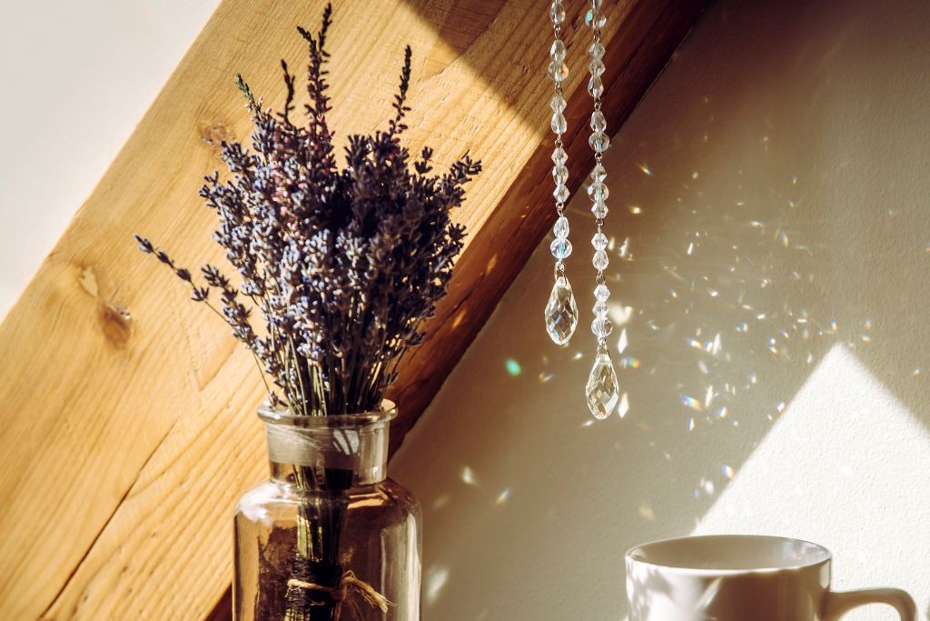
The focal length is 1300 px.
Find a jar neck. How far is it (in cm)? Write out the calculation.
Location: (328, 451)
Edges: (268, 452), (387, 451)
Size in the image = √((387 - 268)² + (452 - 451)²) = 119 px
True size ≈ 4.6 cm
Depth = focal length · true size / size in the image = 1300 · 4.6 / 119 = 50.3 cm
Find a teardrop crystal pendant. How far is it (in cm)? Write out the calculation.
Location: (603, 386)
Edges: (601, 420), (604, 349)
Size in the image = √((604 - 601)² + (420 - 349)²) = 71 px
True size ≈ 2.9 cm
Depth = focal length · true size / size in the image = 1300 · 2.9 / 71 = 53.1 cm
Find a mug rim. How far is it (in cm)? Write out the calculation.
Location: (730, 572)
Edges: (624, 555), (832, 555)
Size in the image = 832 - 624 = 208 px
True size ≈ 8.0 cm
Depth = focal length · true size / size in the image = 1300 · 8.0 / 208 = 50.0 cm
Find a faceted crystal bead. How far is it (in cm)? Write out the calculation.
Location: (560, 312)
Edges: (560, 345), (562, 275)
Size in the image = √((562 - 560)² + (345 - 275)²) = 70 px
True size ≈ 2.8 cm
Depth = focal length · true size / size in the image = 1300 · 2.8 / 70 = 52.0 cm
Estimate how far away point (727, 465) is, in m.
0.582
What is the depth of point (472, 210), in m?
0.556
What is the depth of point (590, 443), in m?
0.609
